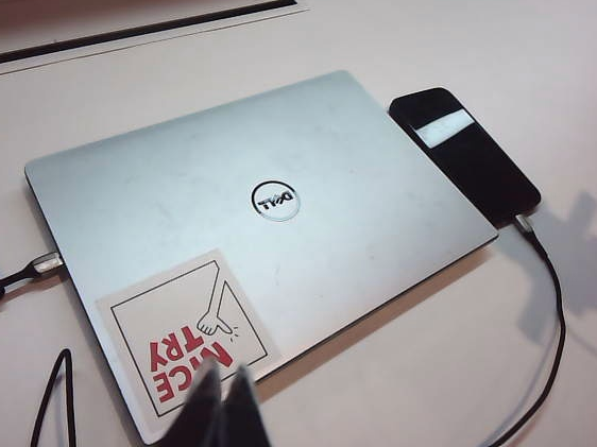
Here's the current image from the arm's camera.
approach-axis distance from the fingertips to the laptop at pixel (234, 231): 0.242m
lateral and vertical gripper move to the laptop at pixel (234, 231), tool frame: left 0.022m, down 0.124m
